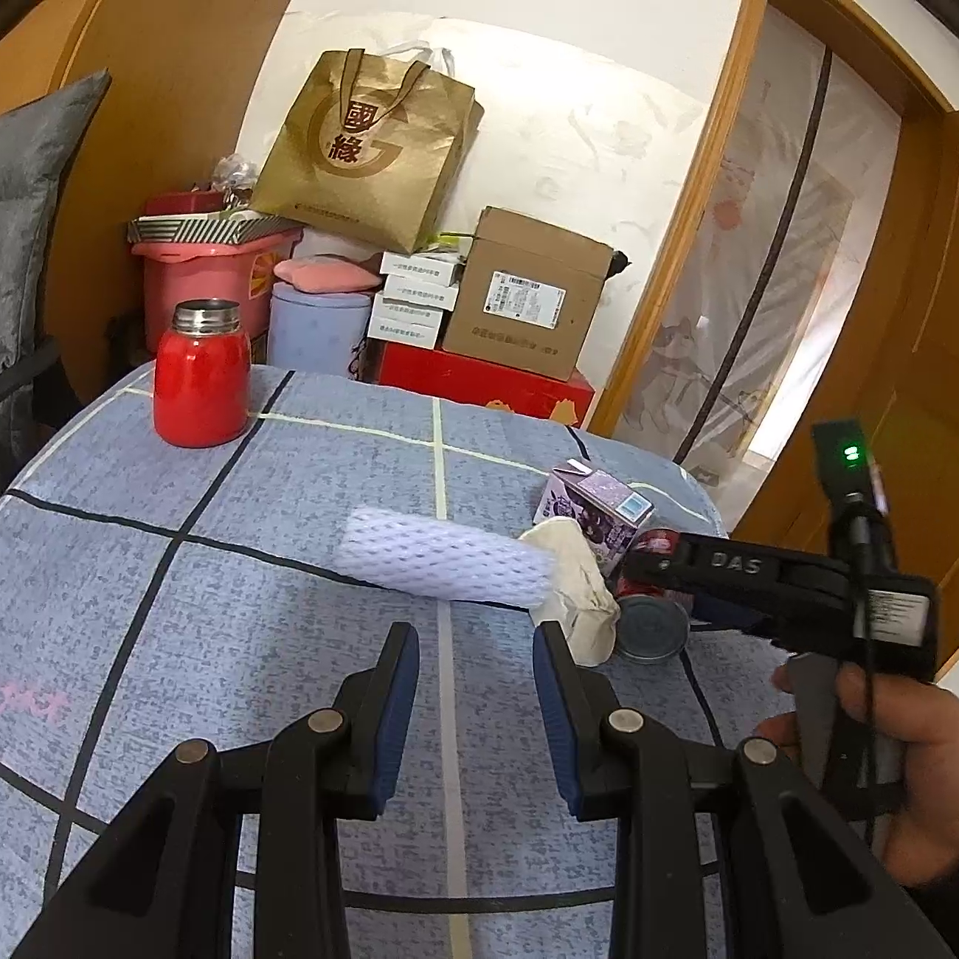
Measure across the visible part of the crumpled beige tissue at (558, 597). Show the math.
Real size ≈ 4.4 cm
Edges: (529, 611), (603, 578)
Size in the image = √((603 - 529)² + (611 - 578)²) = 81 px
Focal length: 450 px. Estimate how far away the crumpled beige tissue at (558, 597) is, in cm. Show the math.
Distance from the camera = focal length × real size / size in the image = 450 × 4.4 / 81 = 24.4 cm
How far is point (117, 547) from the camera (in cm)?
19.5
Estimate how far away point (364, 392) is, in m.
0.44
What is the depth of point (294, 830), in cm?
5.1
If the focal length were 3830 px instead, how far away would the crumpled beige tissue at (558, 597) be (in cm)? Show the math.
Distance from the camera = focal length × real size / size in the image = 3830 × 4.4 / 81 = 208.0 cm
